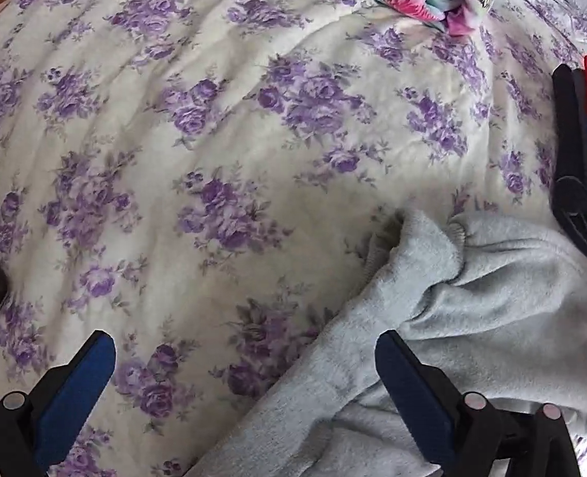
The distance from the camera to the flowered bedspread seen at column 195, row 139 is 18.0 cm.
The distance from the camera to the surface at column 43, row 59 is 16.7 cm.
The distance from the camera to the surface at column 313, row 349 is 13.6 cm.
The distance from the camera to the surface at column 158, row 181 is 17.2 cm.
